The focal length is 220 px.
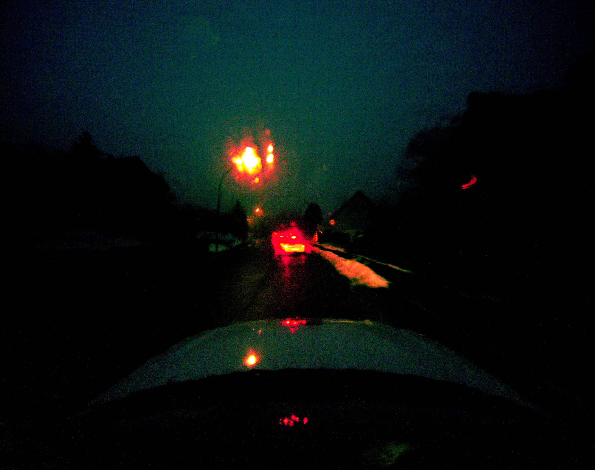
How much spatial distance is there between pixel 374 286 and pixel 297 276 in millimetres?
2727

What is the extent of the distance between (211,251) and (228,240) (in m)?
11.2

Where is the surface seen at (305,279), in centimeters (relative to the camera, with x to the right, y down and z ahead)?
(12, 150, 736)

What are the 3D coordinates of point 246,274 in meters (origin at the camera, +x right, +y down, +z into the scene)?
(-2.12, 1.54, 8.57)

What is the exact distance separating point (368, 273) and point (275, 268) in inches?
178

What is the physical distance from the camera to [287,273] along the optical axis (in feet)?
28.7

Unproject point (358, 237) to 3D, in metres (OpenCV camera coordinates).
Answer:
(3.82, 0.26, 14.99)

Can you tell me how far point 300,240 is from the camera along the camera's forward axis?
16.3m

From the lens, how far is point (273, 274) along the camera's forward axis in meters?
8.55

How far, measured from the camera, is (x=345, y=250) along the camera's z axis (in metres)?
18.1

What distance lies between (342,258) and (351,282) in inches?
169

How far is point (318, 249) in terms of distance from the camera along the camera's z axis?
19.4 m

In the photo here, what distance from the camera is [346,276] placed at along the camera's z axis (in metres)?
8.02

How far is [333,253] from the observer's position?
14035 millimetres

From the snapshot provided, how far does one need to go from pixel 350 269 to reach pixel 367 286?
194 centimetres

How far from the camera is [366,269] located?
7433mm

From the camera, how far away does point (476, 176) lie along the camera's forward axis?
12.0 meters
